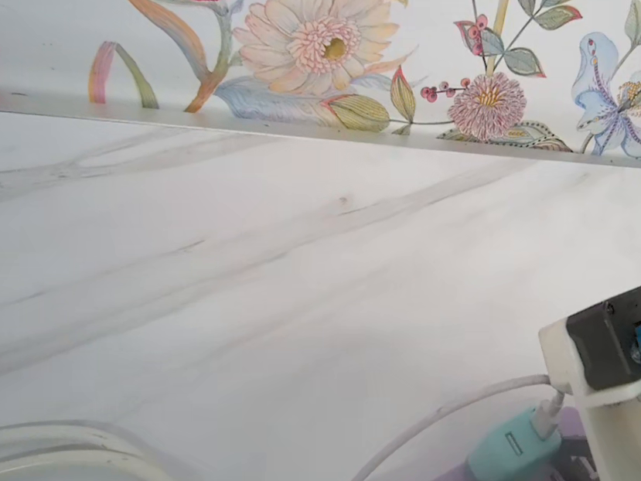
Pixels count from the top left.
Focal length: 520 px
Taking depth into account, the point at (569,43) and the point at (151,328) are 18.1 inches apart.
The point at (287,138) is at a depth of 20.0 inches.
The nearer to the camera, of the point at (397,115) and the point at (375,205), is the point at (375,205).
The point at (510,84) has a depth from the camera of 21.3 inches.
